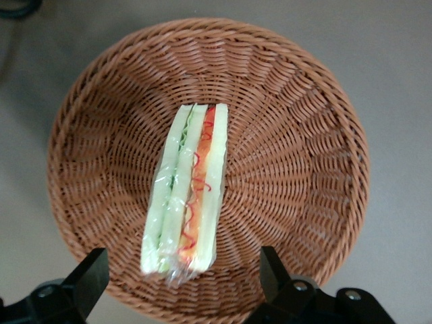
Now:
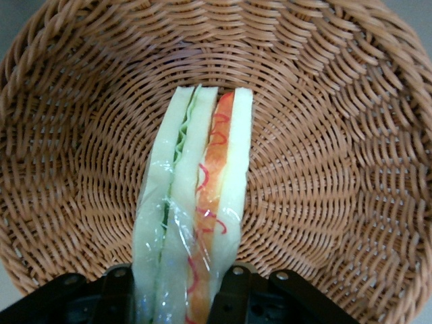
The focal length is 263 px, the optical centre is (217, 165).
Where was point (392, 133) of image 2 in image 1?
[326, 131]
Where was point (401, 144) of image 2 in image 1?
[332, 138]
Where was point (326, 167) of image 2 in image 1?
[288, 157]
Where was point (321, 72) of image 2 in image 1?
[280, 92]
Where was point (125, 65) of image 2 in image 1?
[145, 90]
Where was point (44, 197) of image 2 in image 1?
[87, 187]
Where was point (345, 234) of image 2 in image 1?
[306, 205]
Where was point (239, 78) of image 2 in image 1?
[225, 98]
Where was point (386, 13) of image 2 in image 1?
[311, 59]
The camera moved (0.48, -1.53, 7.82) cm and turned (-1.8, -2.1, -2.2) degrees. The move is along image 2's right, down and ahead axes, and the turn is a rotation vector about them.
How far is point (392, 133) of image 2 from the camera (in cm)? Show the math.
In image 1: (326, 131)
Lens distortion: small
Without the rotation = (326, 131) rotated by (1.8, 2.1, 2.2) degrees = (339, 126)
Parallax in x = 339 − 392 = -53 px
Pixels from centre = 339 − 217 = 122 px
Depth = (focal length × move right − pixels from centre × move ahead) / parallax = (263 × 0.48 − 122 × 7.82) / (-53) = (126.24 − 954.04) / (-53) = -827.8 / (-53) = 15.6 cm
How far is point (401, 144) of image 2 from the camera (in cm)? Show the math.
In image 1: (332, 138)
Lens distortion: small
Without the rotation = (332, 138) rotated by (1.8, 2.1, 2.2) degrees = (345, 134)
Parallax in x = 345 − 401 = -56 px
Pixels from centre = 345 − 217 = 128 px
Depth = (focal length × move right − pixels from centre × move ahead) / parallax = (263 × 0.48 − 128 × 7.82) / (-56) = (126.24 − 1000.96) / (-56) = -874.72 / (-56) = 15.6 cm
